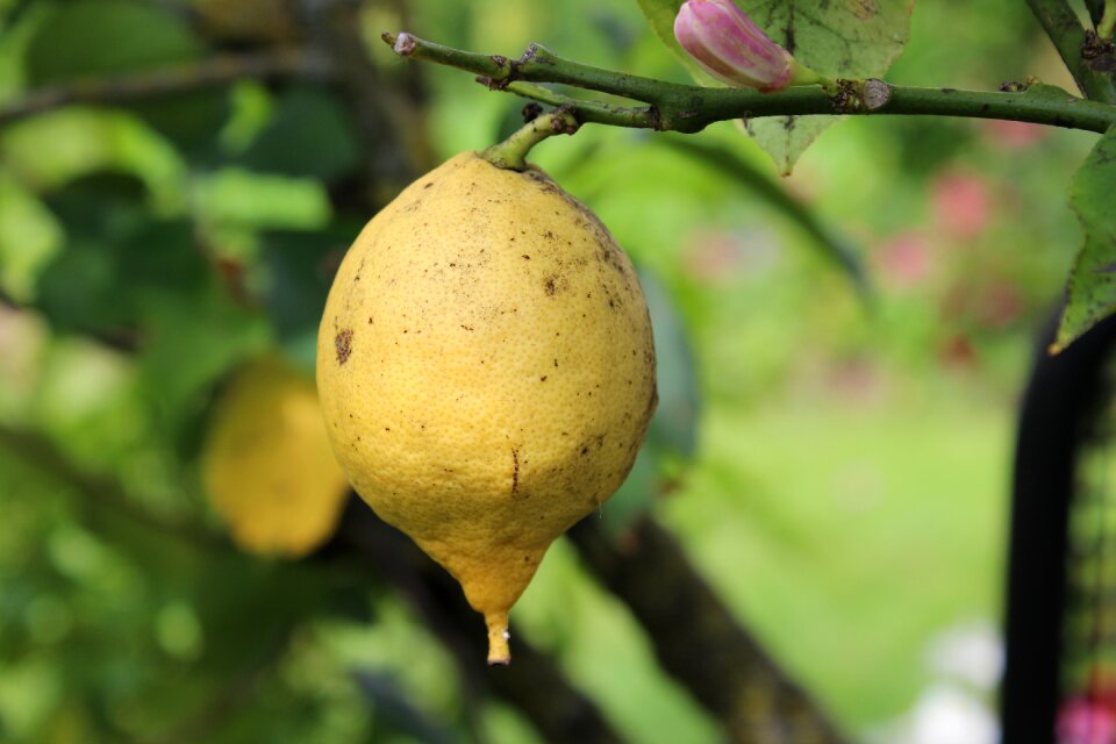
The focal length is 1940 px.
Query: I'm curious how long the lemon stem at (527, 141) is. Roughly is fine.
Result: 18 mm
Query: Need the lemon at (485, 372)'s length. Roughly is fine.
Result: 96 mm
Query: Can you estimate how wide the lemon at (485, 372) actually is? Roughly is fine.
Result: 63 mm
